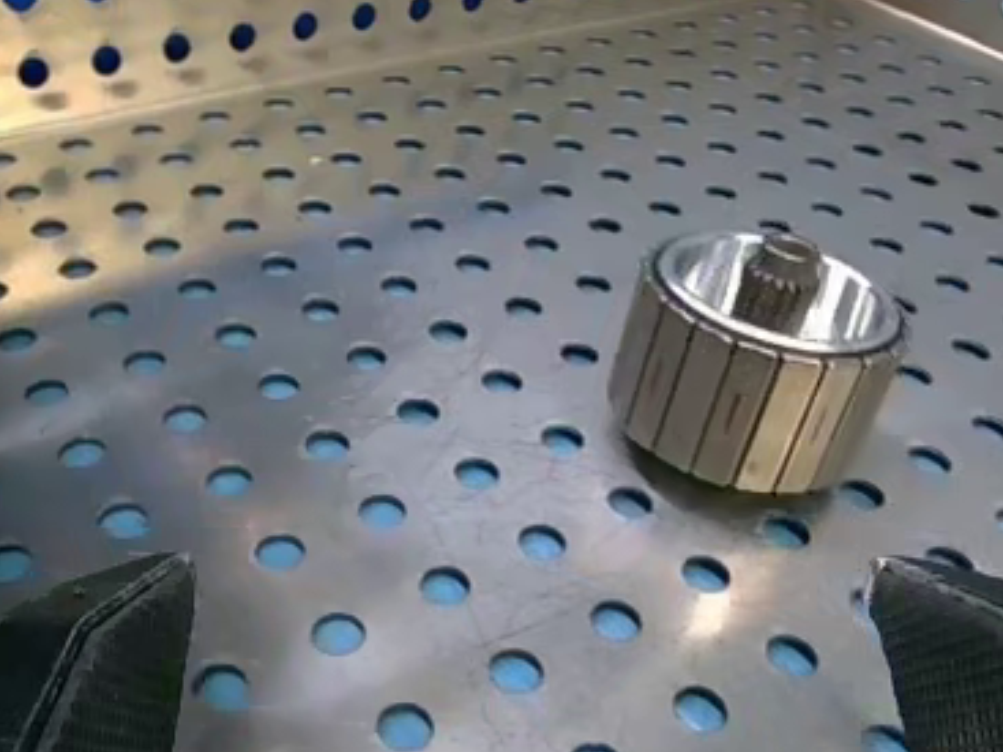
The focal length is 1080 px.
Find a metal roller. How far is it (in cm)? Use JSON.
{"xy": [761, 348], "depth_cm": 13.8}
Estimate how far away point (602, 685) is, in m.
0.129
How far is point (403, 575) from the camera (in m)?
0.141
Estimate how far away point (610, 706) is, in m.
0.127
